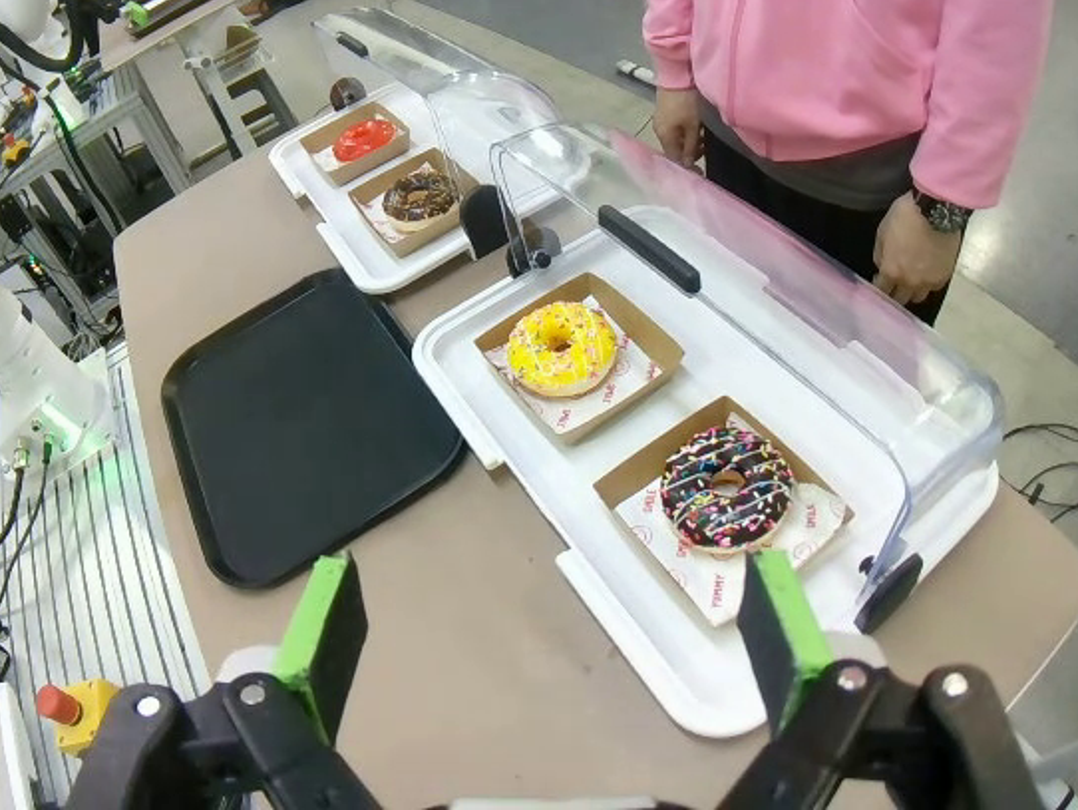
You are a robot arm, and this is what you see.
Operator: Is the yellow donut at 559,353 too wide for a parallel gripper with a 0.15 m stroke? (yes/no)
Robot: no
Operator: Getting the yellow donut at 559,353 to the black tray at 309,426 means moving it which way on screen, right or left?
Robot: left
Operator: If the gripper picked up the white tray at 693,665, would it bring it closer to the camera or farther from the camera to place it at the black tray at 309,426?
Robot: farther
